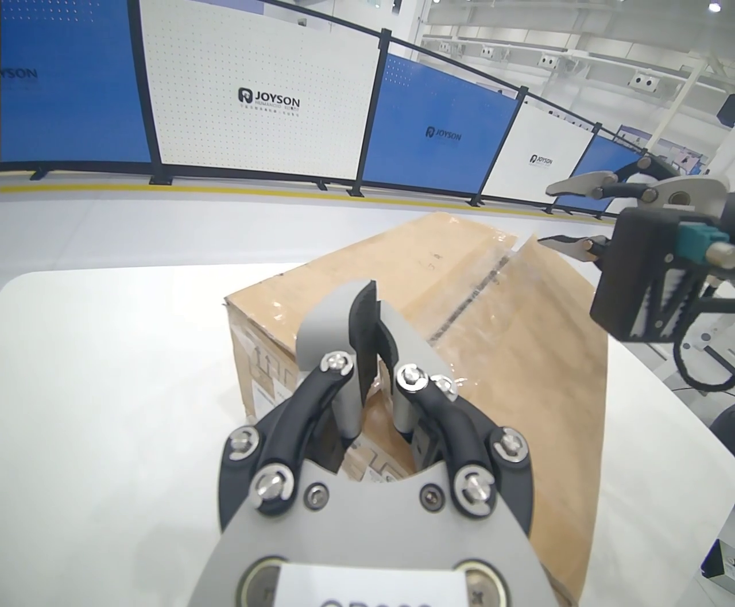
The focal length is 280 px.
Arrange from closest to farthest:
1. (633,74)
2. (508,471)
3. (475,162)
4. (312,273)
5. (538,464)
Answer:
(508,471)
(538,464)
(312,273)
(475,162)
(633,74)

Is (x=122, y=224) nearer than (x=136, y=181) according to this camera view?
Yes

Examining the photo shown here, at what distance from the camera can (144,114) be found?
63.94 inches

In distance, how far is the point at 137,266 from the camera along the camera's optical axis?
4.229ft

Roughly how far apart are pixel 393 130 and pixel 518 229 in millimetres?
1615

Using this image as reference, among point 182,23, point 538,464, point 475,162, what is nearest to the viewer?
point 538,464

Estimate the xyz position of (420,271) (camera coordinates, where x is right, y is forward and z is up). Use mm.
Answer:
(40, 237, 28)

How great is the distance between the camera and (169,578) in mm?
180

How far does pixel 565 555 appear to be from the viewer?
105 mm

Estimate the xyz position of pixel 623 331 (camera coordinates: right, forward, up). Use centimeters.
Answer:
(12.9, 13.6, -1.5)

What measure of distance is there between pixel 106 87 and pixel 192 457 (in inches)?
92.54

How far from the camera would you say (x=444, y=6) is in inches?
179.71

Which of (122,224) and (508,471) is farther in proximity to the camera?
(122,224)

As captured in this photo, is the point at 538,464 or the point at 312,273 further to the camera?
the point at 312,273

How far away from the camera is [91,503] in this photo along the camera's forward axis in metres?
0.20

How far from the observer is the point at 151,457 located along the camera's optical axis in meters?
0.23

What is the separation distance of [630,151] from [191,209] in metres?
5.25

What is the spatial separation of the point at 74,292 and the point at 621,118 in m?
6.76

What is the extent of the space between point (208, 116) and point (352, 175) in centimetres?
115.6

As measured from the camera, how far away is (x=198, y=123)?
177.8cm

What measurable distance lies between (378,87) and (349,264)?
7.959 feet

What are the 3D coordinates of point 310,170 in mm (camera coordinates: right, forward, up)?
(-538, 2288, 1126)

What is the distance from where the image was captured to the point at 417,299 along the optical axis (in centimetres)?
20.4
